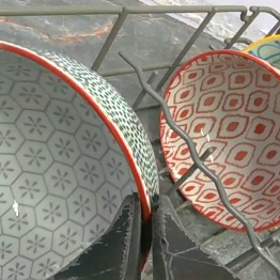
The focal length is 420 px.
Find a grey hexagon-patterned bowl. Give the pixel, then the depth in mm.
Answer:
[15,160], 190 mm

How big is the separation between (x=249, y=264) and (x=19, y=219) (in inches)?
7.05

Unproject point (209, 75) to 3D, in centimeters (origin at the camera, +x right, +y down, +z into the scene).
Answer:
(4.7, -4.4, 28.6)

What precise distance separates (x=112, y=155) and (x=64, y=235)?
1.81 inches

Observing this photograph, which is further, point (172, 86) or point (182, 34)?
point (182, 34)

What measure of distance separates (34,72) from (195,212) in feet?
0.593

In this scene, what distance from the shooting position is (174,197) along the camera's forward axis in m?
0.303

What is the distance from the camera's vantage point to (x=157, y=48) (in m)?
0.407

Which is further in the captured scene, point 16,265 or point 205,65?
point 205,65

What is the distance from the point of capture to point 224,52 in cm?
24.7

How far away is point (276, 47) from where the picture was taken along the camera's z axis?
0.305 metres

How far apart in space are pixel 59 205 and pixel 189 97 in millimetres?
146

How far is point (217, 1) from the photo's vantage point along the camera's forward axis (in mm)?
446

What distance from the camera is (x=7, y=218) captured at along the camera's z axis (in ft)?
0.632

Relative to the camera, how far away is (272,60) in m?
0.321

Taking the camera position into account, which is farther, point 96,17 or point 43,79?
point 96,17

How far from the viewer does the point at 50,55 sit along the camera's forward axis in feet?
0.471

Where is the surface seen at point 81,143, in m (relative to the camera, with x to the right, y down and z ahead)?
(-0.025, 0.002, 0.179)
